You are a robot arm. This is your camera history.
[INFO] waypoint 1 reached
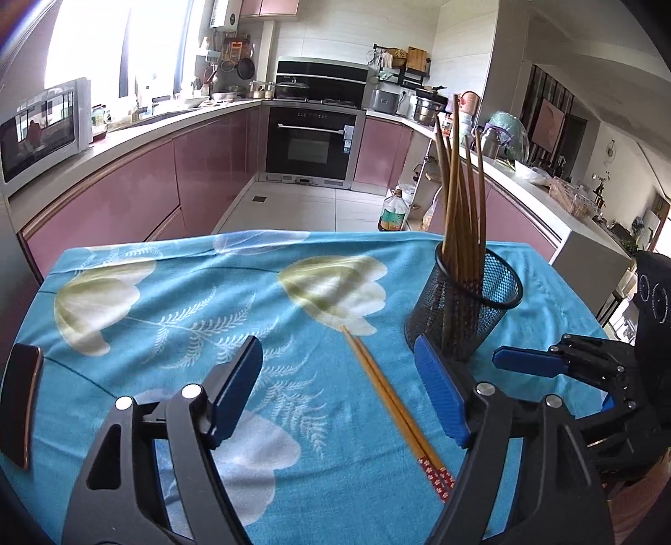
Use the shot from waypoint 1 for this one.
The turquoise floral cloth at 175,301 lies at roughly 0.231m from the camera.
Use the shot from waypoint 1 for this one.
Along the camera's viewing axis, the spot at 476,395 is 0.070m out.
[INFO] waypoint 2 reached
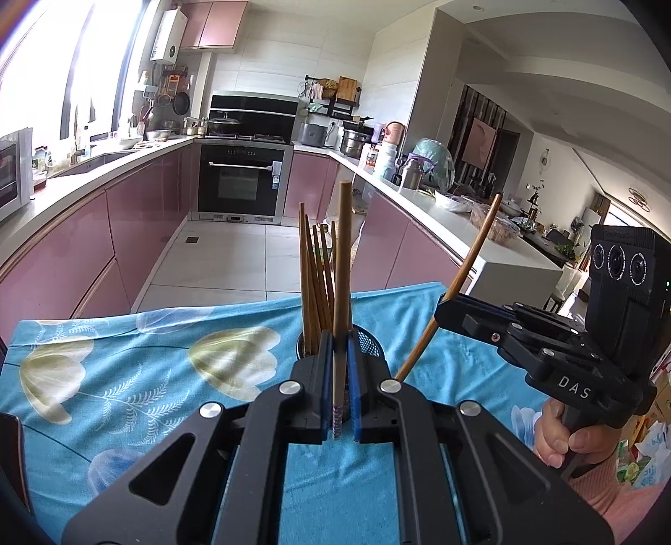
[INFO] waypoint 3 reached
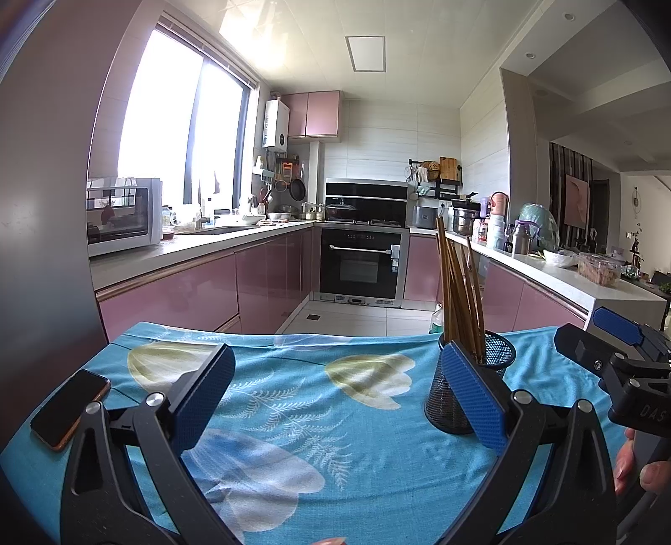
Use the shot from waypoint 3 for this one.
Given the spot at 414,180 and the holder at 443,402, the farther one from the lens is the spot at 414,180.
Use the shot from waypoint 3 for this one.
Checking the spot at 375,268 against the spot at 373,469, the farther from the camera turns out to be the spot at 375,268.
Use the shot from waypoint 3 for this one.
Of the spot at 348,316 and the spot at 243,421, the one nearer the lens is the spot at 243,421.
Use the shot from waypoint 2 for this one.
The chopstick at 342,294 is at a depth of 0.109m.
